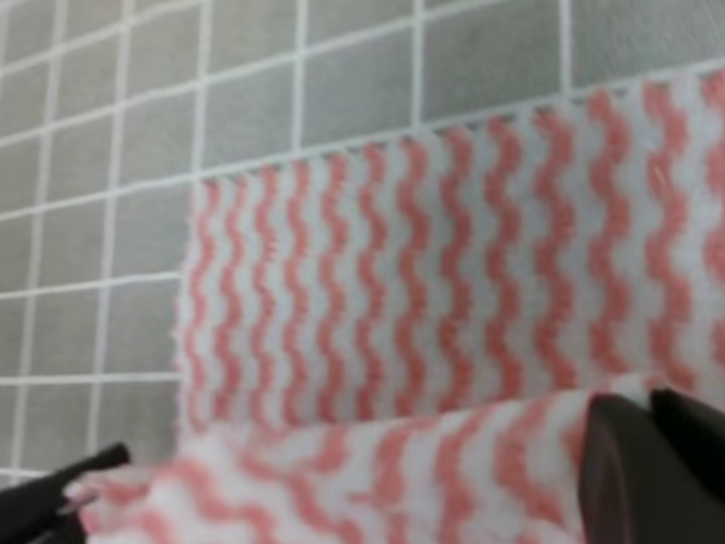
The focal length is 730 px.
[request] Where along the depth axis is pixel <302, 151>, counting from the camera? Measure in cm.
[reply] 25.9 cm.
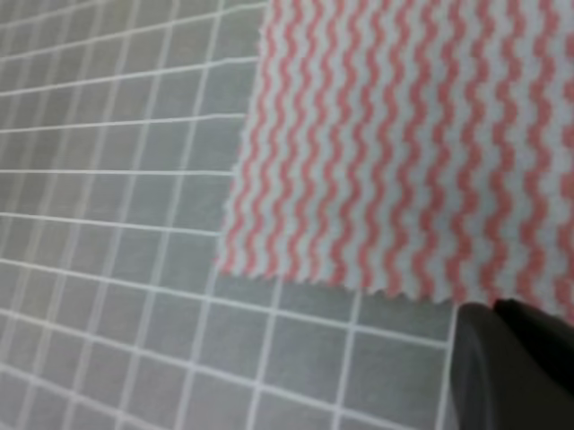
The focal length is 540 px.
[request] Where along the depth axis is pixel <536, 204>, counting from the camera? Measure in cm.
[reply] 23.2 cm.
